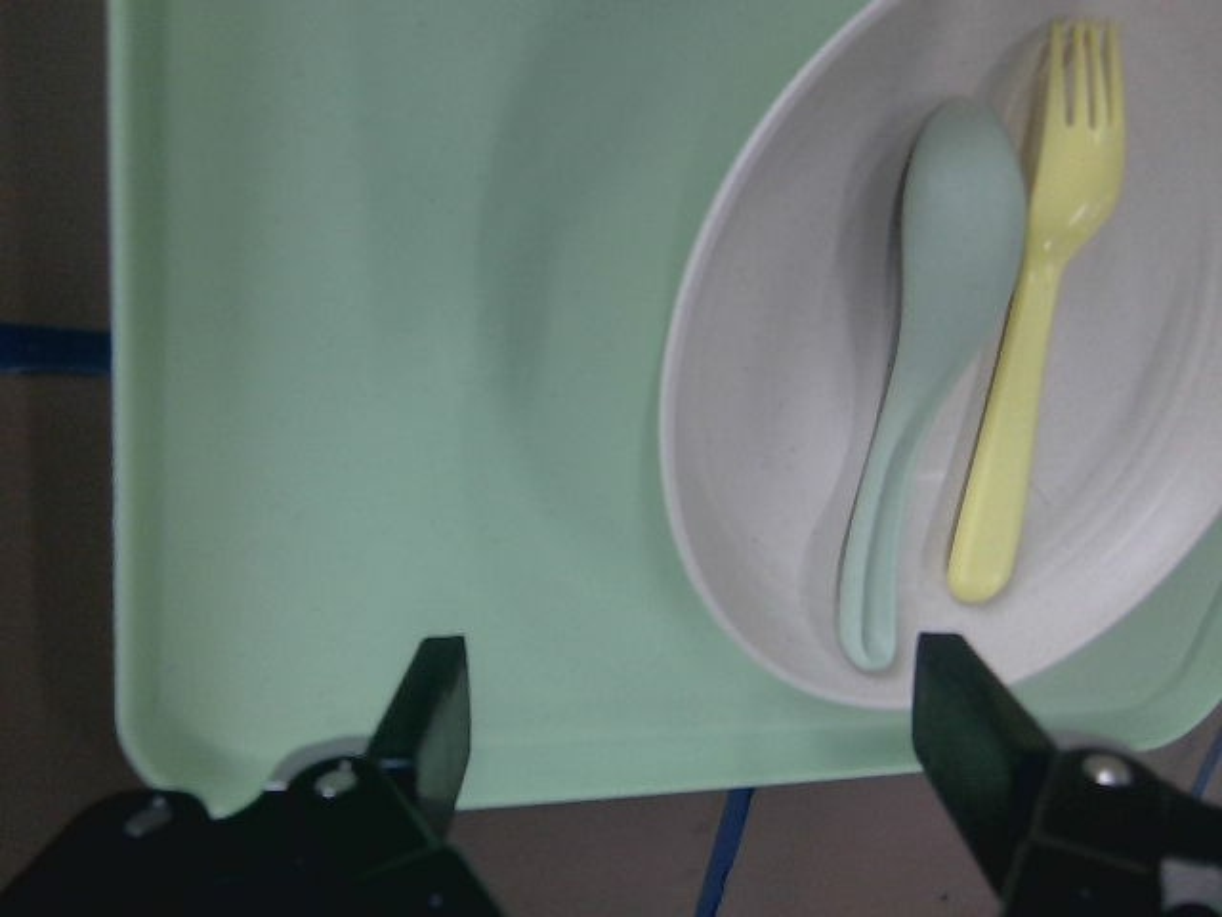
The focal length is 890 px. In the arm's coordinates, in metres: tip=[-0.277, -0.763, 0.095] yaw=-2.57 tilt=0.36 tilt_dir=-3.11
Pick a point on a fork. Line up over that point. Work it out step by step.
Fork: pixel (1079, 142)
Going straight down, the gripper lands at: (579, 493)
Error right in the image ≈ 0.128 m
Error up in the image ≈ 0.081 m
Image right, in the arm's axes = (cos(yaw), sin(yaw)) = (cos(-2.57), sin(-2.57)) = (-0.841, -0.541)
Image up, in the arm's axes = (-sin(yaw), cos(yaw)) = (0.541, -0.841)
Move = error right · image right + error up · image up = 0.128 · (-0.841, -0.541) + 0.081 · (0.541, -0.841) = (-0.064, -0.137) m
Target = tip + move = (-0.277, -0.763) + (-0.064, -0.137) = (-0.341, -0.900) m
Distance to move = √((-0.064)² + (-0.137)²) = 0.151 m
Lined up to begin with (within 0.02 m)? 0.151 ≥ 0.02, so no
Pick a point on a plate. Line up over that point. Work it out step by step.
Plate: pixel (787, 310)
Going straight down, the gripper lands at: (579, 493)
Error right in the image ≈ 0.054 m
Error up in the image ≈ 0.044 m
Image right, in the arm's axes = (cos(yaw), sin(yaw)) = (cos(-2.57), sin(-2.57)) = (-0.841, -0.541)
Image up, in the arm's axes = (-sin(yaw), cos(yaw)) = (0.541, -0.841)
Move = error right · image right + error up · image up = 0.054 · (-0.841, -0.541) + 0.044 · (0.541, -0.841) = (-0.022, -0.066) m
Target = tip + move = (-0.277, -0.763) + (-0.022, -0.066) = (-0.299, -0.829) m
Distance to move = √((-0.022)² + (-0.066)²) = 0.070 m
Lined up to begin with (within 0.02 m)? 0.070 ≥ 0.02, so no
